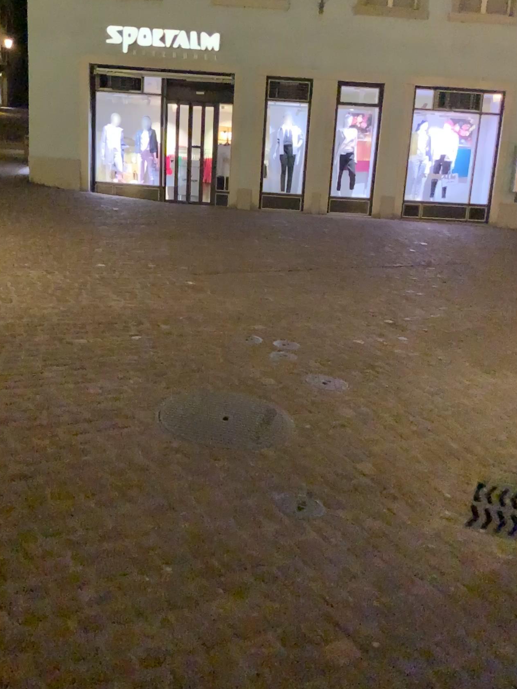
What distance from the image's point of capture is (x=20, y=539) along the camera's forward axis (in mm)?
2174

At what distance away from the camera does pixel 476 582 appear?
88.2 inches

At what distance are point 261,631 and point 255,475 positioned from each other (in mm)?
985

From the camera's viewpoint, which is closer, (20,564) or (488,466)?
(20,564)

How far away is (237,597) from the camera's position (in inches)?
79.6

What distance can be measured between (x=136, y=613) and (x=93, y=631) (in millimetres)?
138

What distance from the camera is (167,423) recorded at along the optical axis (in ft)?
10.5

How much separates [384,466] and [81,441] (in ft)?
4.61

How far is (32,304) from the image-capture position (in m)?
4.89

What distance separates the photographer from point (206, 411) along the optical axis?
11.2ft

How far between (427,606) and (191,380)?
6.79 ft

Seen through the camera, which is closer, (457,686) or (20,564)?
(457,686)

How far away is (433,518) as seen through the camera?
2.66 m

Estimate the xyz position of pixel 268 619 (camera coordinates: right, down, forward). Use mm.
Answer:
(29, 824, 1939)

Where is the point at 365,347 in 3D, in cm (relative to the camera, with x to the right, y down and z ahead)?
(79, 2, 478)

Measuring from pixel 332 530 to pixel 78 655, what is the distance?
42.4 inches

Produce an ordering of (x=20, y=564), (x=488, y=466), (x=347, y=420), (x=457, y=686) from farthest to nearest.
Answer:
1. (x=347, y=420)
2. (x=488, y=466)
3. (x=20, y=564)
4. (x=457, y=686)

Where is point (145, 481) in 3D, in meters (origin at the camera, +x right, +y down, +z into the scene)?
(-0.46, 0.56, 2.65)

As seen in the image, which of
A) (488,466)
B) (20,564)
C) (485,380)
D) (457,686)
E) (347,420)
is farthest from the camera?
(485,380)

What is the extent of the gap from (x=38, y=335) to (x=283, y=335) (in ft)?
5.73

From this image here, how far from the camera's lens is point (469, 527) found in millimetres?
2634

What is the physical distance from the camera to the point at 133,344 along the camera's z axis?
4312 millimetres
